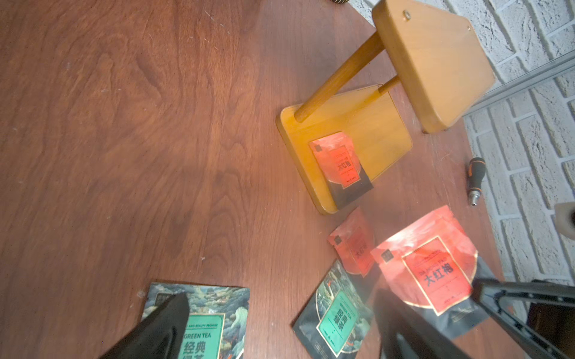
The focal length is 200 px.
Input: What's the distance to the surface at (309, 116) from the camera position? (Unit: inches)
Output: About 10.7 in
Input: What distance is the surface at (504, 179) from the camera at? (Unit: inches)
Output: About 23.8 in
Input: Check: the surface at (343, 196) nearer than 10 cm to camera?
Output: No
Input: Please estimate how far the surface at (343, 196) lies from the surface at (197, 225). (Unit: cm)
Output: About 17.6 cm
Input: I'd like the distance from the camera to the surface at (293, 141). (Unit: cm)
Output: About 24.5 cm
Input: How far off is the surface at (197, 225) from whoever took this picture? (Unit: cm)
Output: About 17.6 cm
